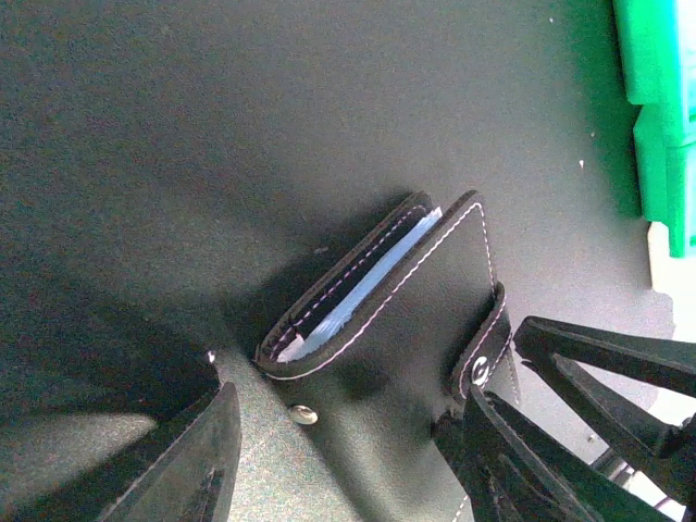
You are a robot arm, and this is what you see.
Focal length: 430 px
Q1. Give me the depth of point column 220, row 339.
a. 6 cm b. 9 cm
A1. b.

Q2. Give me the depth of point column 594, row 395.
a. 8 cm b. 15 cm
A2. b.

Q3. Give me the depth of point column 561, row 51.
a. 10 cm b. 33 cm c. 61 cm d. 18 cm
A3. d.

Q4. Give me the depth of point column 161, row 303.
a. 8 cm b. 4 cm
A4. a.

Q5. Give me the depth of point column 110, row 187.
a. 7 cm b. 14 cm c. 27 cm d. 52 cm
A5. a.

